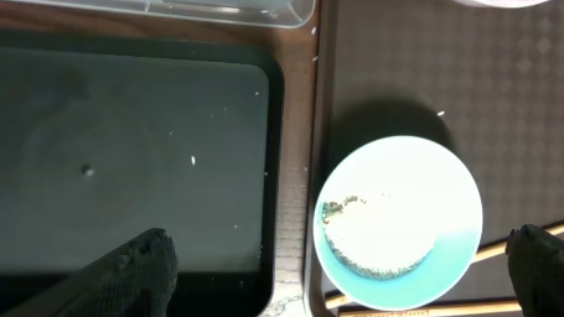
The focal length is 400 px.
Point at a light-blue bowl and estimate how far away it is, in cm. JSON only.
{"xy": [408, 160], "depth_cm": 30.7}
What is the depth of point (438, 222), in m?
0.313
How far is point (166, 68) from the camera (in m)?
0.293
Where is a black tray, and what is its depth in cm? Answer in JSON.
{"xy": [51, 72], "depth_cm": 28.0}
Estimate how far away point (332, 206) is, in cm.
30.2
